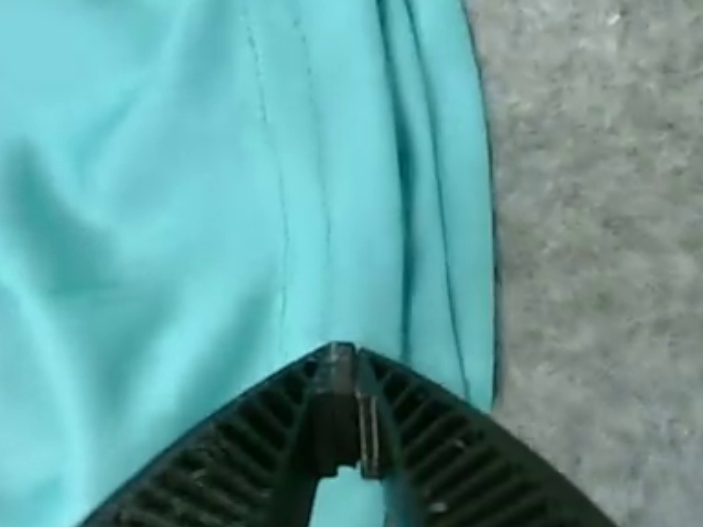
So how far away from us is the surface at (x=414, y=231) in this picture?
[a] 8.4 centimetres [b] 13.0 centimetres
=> [b]
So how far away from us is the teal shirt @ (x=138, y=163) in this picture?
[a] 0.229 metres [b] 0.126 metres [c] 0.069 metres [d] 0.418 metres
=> [b]
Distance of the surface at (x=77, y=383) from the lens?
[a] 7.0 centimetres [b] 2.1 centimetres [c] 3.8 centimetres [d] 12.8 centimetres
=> [d]
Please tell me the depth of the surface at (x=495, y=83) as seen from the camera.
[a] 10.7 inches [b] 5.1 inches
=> [b]
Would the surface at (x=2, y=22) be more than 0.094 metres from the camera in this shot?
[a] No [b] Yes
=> [b]
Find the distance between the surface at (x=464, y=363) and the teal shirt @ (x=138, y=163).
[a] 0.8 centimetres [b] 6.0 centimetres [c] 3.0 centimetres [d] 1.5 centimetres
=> [b]
